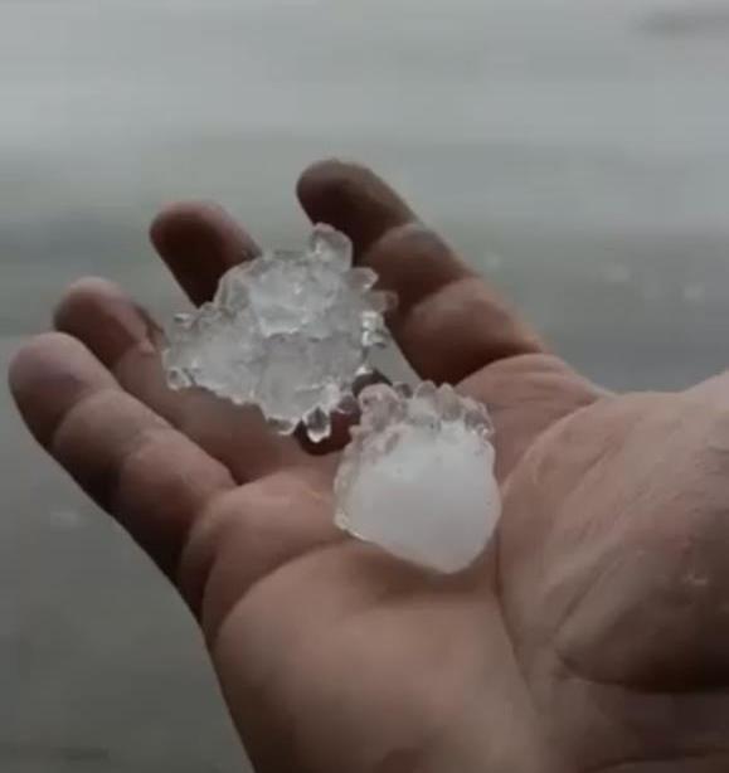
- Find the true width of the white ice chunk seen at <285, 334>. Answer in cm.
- Approximately 4.7 cm
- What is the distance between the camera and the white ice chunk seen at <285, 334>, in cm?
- Approximately 59.6 cm
